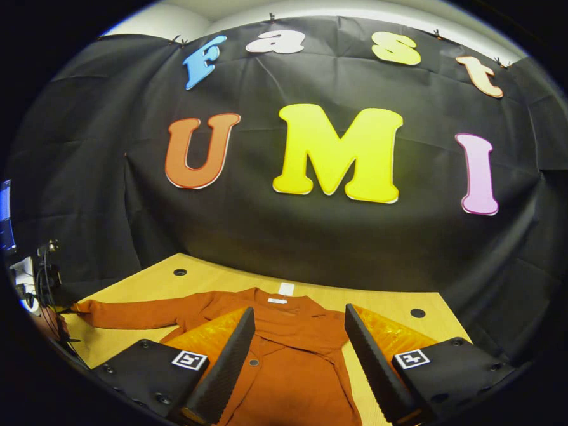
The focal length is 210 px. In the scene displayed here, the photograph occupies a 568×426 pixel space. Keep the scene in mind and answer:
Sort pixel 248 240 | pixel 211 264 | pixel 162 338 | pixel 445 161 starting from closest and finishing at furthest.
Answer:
1. pixel 162 338
2. pixel 445 161
3. pixel 248 240
4. pixel 211 264

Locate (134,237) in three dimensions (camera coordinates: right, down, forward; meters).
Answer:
(-0.726, 0.122, 0.780)

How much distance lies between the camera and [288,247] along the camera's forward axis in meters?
0.63

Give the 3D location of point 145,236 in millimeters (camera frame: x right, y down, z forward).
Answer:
(-664, 118, 794)

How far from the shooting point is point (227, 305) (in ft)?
1.67

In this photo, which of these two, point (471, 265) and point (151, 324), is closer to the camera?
point (151, 324)

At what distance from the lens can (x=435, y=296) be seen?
0.53 meters

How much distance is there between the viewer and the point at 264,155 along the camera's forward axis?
59.1cm

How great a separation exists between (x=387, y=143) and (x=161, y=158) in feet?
2.67

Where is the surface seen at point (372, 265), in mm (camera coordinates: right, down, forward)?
(277, 186, 577)

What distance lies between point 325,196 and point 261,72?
0.57 metres

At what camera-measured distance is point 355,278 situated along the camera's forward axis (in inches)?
24.18

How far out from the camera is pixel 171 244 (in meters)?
0.83

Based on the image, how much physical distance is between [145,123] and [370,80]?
960mm

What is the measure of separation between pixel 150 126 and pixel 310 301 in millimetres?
1031

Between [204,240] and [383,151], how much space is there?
27.63 inches

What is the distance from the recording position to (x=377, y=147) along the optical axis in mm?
496

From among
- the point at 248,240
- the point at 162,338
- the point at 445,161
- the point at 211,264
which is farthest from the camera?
the point at 211,264

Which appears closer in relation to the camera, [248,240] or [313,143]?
[313,143]

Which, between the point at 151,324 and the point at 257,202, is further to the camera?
the point at 257,202

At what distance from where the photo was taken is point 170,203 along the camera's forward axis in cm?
70.4

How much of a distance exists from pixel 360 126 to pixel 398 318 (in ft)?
2.13

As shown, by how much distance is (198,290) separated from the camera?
57.5cm
